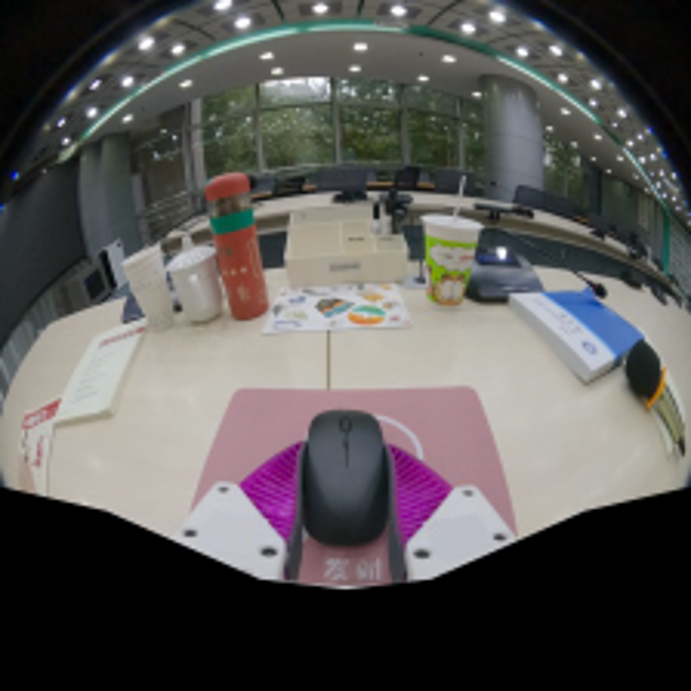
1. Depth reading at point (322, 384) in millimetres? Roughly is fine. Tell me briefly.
Depth: 283 mm.
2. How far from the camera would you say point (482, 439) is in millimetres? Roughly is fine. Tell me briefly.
Depth: 211 mm.
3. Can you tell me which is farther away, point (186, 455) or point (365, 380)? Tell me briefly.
I'd go with point (365, 380).
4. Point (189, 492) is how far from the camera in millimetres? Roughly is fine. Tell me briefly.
About 178 mm from the camera.
